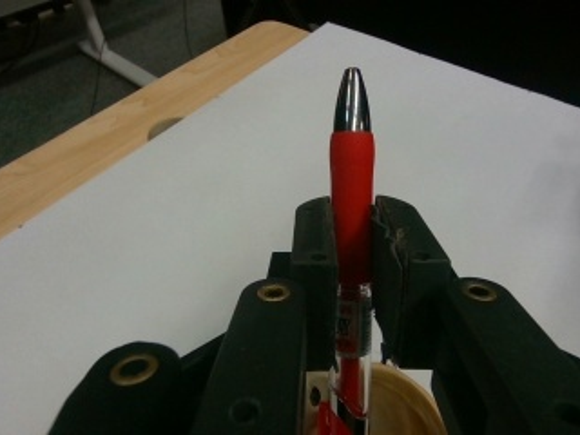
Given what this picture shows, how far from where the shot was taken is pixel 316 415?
91 millimetres

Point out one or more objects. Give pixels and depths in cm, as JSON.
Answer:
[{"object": "red pen", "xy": [352, 185], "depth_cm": 9.3}]

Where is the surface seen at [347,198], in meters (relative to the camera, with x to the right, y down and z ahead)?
(0.014, -0.005, 0.093)

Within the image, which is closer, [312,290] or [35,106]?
[312,290]

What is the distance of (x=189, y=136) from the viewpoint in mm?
354

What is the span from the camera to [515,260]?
26.6cm

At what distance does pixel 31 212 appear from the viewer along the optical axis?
32.9 centimetres

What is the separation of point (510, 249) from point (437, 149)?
111mm

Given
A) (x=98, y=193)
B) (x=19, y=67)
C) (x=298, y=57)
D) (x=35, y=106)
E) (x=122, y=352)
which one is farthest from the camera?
(x=19, y=67)

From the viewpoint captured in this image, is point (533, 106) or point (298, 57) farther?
point (298, 57)

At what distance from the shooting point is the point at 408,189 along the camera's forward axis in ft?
1.020

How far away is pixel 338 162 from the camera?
0.095 metres

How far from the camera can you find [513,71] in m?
0.676

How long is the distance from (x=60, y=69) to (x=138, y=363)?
6.037 ft

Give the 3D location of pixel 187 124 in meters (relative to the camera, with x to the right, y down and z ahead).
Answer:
(-0.093, -0.085, 0.365)

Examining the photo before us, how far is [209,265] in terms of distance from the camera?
0.879ft

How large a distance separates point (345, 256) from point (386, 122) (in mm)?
300

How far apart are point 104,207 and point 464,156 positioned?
0.971 feet
